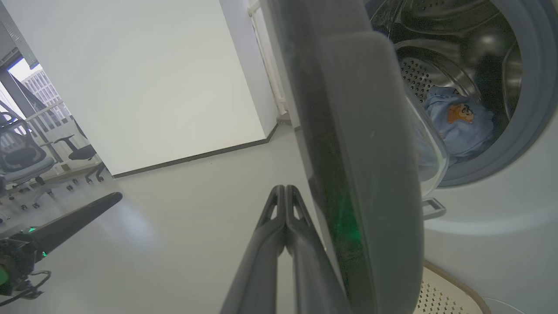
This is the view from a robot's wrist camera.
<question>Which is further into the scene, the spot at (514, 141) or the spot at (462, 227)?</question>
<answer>spot at (462, 227)</answer>
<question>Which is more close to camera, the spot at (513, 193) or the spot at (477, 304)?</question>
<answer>spot at (513, 193)</answer>
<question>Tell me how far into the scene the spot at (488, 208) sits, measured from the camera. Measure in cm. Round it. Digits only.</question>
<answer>30</answer>
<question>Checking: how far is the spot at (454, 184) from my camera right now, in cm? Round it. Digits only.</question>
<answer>32</answer>
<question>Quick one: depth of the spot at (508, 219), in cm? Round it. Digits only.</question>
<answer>28</answer>
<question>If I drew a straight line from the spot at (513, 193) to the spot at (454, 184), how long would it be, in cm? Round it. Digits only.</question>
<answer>7</answer>
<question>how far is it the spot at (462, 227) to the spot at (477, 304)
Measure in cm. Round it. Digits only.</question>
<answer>14</answer>
